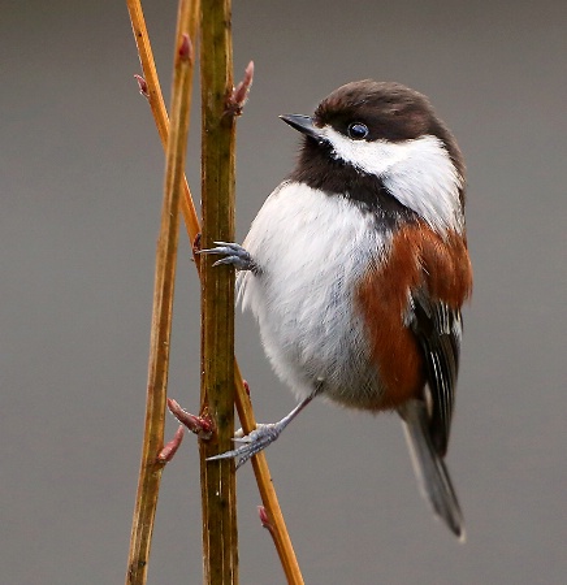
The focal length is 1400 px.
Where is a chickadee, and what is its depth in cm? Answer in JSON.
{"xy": [367, 271], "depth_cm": 32.6}
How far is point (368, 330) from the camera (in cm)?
33.6
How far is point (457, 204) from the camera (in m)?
0.350
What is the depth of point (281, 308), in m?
0.332
